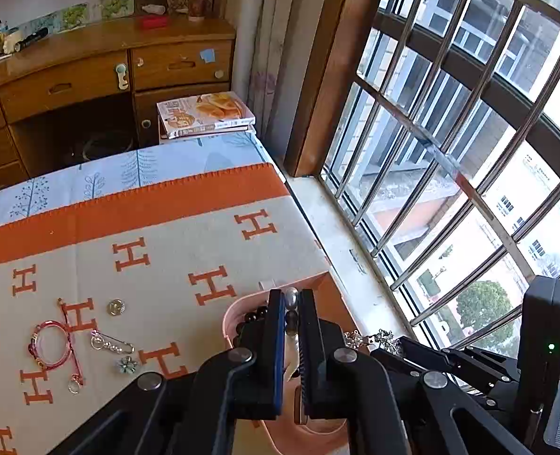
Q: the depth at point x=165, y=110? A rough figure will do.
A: About 0.72 m from the camera.
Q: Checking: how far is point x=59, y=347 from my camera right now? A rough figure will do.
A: Somewhere near 0.25 m.
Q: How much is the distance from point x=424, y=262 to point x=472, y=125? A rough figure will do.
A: Approximately 0.35 m.
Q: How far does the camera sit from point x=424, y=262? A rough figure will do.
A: 0.65 m, roughly.
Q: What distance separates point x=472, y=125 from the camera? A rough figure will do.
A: 0.45 m.
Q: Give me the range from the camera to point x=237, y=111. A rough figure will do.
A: I'd say 0.76 m.
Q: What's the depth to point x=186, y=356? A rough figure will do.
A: I'd estimate 0.28 m.
